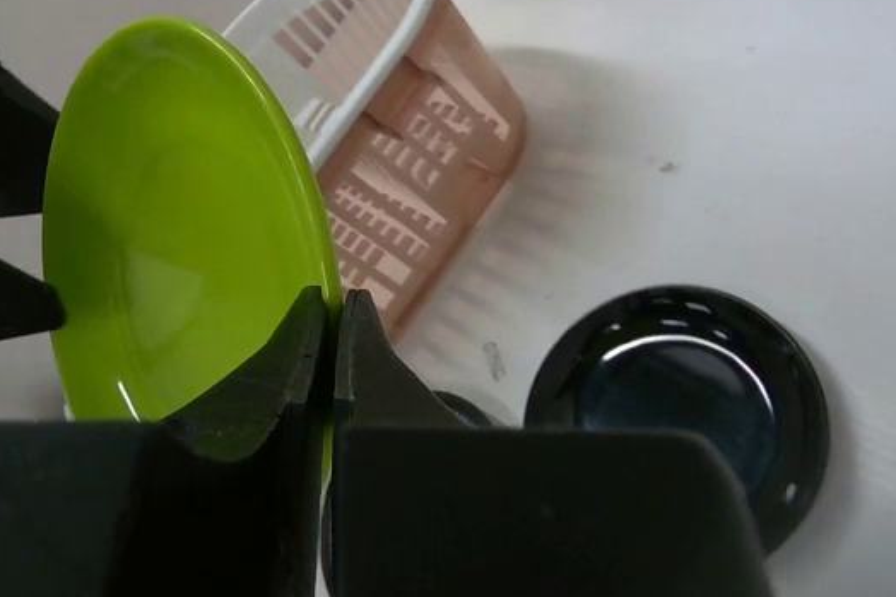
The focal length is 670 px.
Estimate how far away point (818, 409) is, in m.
0.288
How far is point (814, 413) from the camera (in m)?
0.289
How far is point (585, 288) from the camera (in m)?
0.425
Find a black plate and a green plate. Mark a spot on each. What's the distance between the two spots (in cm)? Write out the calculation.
Black plate: at (688, 358), depth ≈ 34.8 cm
Green plate: at (187, 228), depth ≈ 20.2 cm
Offset across the image ≈ 23.3 cm
Depth offset = 34.8 − 20.2 = 14.6 cm
Distance = √(offset across the image² + depth offset²) = √(23.3² + 14.6²) = 27.5 cm
